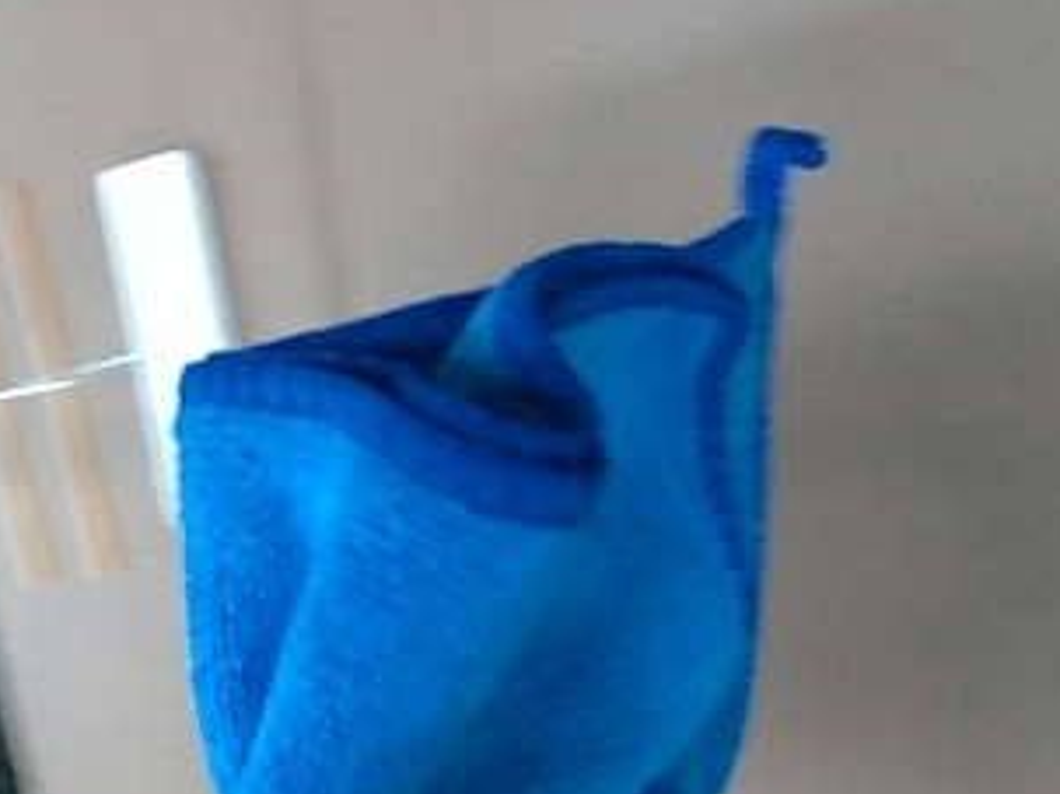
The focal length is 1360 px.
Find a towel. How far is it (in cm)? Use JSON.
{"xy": [495, 613], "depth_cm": 13.4}
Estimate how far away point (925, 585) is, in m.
0.483
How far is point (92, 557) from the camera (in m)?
1.094
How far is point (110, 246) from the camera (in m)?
0.922
